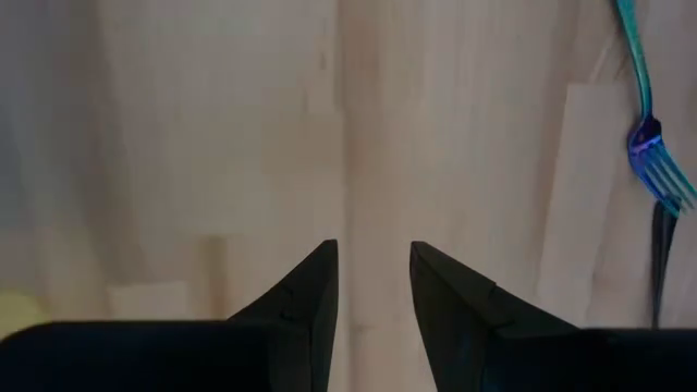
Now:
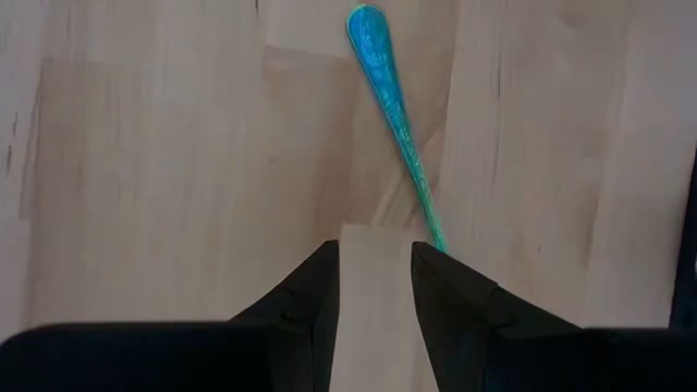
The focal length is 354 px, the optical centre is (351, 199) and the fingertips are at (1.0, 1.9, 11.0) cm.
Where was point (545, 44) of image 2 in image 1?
out of view
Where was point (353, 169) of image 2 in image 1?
[578, 34]
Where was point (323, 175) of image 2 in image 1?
[558, 44]
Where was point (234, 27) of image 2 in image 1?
out of view
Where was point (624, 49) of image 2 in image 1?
out of view
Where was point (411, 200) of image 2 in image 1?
[622, 52]
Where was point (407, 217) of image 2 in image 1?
[617, 69]
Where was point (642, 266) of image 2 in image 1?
out of view
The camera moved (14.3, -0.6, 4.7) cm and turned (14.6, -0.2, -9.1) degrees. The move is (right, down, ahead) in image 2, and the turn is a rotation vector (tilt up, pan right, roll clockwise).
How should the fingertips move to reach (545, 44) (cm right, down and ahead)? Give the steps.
Same point in image 1: out of view, so can't triangulate
Depth by eye ≈ 18.2 cm
Right of the camera ≈ 10.1 cm
Down from the camera ≈ -8.1 cm
Offset = (right, down, depth) − fingertips = (10.1, -8.1, 18.2) − (1.0, 1.9, 11.0) = (9.1, -10.0, 7.2) cm
Is that point where the fingertips would close? no
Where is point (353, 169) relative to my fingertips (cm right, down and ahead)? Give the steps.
Same point in image 1: (578, 34)
Lens distortion: small
With the camera's turn undone = (578, 34) rotated by (-14.6, 0.2, 9.1) degrees = (579, 168)
Shift in x = 579 − 353 = 226 px
Pixels from centre = 579 − 351 = 228 px
Depth = (focal length × move right − pixels from centre × move ahead) / shift = (354 × 14.3 − 228 × 4.7) / 226 = (5062.2 − 1071.6) / 226 = 3990.6 / 226 = 17.7 cm
Right of the camera = (x − centre x) × depth / focal length = (353 − 351) × 17.7 / 354 = 0.1 cm
Down from the camera = (y − centre y) × depth / focal length = (169 − 199) × 17.7 / 354 = -1.5 cm
Offset = (right, down, depth) − fingertips = (0.1, -1.5, 17.7) − (1.0, 1.9, 11.0) = (-0.9, -3.4, 6.7) cm
Is that point where the fingertips would close? no
